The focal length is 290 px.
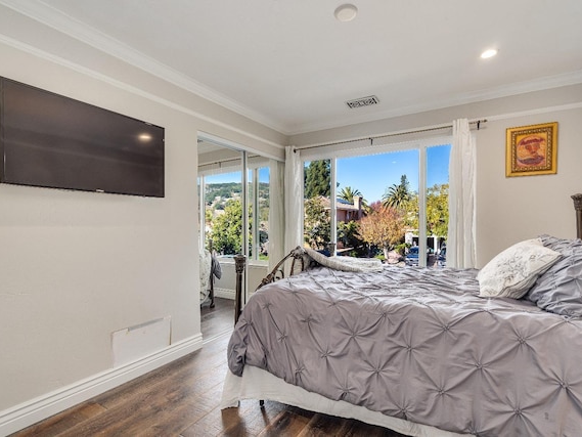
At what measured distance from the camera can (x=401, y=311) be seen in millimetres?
1486

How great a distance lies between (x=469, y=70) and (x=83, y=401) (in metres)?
4.09

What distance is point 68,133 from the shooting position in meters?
1.97

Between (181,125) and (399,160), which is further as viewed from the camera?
(399,160)

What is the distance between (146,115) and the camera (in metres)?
2.54

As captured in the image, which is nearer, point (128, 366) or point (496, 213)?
point (128, 366)

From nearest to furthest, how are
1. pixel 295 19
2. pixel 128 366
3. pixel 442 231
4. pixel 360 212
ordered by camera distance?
1. pixel 295 19
2. pixel 128 366
3. pixel 442 231
4. pixel 360 212

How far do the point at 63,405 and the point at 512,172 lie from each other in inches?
170

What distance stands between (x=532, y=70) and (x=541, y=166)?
0.92 metres

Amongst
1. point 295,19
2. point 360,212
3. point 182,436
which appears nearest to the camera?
point 182,436

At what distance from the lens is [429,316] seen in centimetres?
142

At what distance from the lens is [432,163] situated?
3484 millimetres

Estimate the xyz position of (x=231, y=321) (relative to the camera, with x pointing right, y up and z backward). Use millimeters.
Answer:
(-717, -1262, -3594)

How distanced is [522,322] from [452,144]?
241 centimetres

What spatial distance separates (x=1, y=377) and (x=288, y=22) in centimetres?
286

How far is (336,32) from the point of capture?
2.12 m

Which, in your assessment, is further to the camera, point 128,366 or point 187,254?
point 187,254

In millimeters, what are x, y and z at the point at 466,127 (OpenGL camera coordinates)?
(1887, 974, -3044)

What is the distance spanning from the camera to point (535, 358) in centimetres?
118

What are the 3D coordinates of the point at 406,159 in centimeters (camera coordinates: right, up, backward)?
(148, 76, -367)

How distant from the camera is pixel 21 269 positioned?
187 cm

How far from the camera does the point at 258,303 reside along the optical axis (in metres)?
1.89

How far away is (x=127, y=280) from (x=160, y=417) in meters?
1.03
